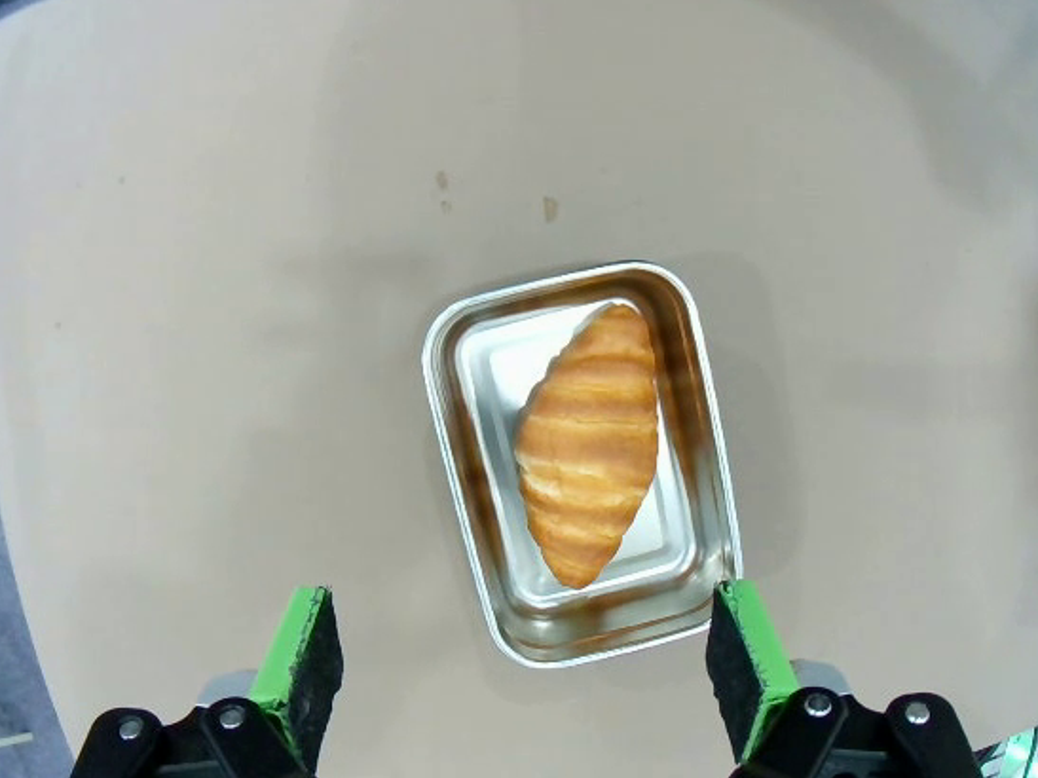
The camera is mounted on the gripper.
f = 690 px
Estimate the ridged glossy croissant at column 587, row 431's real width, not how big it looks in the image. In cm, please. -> 6.8cm
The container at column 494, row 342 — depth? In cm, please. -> 35.5cm
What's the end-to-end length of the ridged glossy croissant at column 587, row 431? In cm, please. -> 13.1cm
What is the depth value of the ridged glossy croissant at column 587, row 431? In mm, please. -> 320mm
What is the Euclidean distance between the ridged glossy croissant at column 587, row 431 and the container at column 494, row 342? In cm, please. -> 7.2cm
